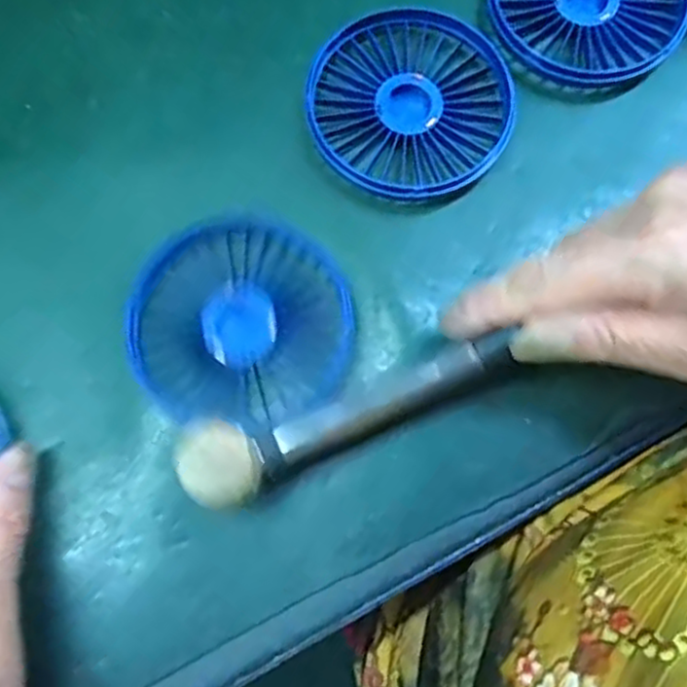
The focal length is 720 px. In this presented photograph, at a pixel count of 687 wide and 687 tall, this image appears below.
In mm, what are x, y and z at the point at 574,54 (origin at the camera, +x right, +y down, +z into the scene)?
(106, -133, 333)

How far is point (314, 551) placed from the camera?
28.3 centimetres

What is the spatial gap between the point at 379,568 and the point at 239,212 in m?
0.156

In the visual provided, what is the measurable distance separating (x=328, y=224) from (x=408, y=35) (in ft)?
0.318

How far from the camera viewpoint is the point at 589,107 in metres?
0.322

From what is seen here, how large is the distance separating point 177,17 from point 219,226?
0.103 m

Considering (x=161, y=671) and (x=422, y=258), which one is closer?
(x=161, y=671)

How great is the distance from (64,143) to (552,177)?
214 mm

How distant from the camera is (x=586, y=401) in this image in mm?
293

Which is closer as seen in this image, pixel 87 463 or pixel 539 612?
pixel 539 612

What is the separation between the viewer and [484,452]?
28.8cm

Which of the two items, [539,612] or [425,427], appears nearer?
[539,612]

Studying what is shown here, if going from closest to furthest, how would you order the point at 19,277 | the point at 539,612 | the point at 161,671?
1. the point at 539,612
2. the point at 161,671
3. the point at 19,277

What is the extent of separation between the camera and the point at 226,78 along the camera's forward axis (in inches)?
12.58

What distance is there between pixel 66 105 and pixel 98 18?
0.143ft

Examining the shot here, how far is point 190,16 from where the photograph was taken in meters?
0.326

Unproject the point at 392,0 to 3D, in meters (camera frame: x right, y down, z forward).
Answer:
(0.022, -0.157, 0.328)

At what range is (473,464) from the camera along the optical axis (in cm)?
28.6

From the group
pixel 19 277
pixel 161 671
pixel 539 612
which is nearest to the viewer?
pixel 539 612

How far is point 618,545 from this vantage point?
0.753ft

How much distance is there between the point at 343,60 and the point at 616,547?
0.740ft

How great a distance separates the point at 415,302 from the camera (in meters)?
0.302

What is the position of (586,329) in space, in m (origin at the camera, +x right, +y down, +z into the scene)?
(0.082, -0.005, 0.246)
